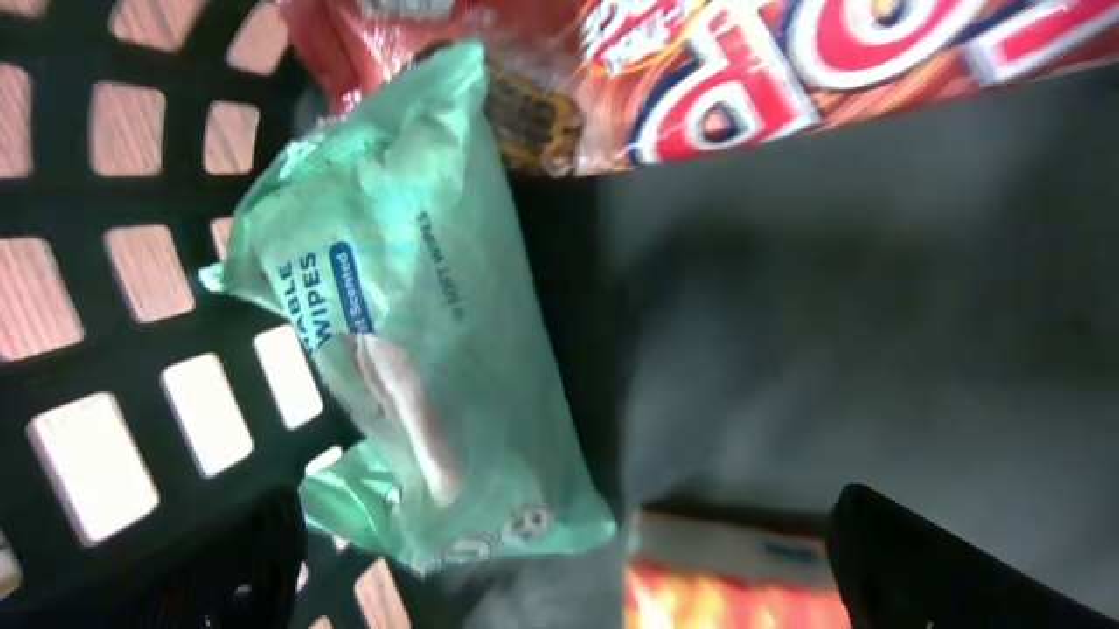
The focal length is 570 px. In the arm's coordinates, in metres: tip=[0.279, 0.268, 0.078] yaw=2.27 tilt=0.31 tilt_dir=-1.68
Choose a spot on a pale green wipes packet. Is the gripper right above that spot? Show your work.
Pale green wipes packet: pixel (378, 247)
Spot straight below the gripper: (610, 383)
Gap right in the picture: about -0.043 m
Gap up in the picture: about 0.042 m
Picture right, in the arm's axes = (cos(yaw), sin(yaw)) = (cos(2.27), sin(2.27)) = (-0.644, 0.765)
Picture up, in the arm's axes = (-sin(yaw), cos(yaw)) = (-0.765, -0.644)
Move = gap right * picture right + gap up * picture up = -0.043 * (-0.644, 0.765) + 0.042 * (-0.765, -0.644) = (-0.004, -0.060) m
Target = tip + move = (0.279, 0.268) + (-0.004, -0.060) = (0.275, 0.208) m
Length of the move = sqrt((-0.004)^2 + (-0.060)^2) = 0.060 m
Lined up (within 0.02 m)? 0.060 >= 0.02, so no
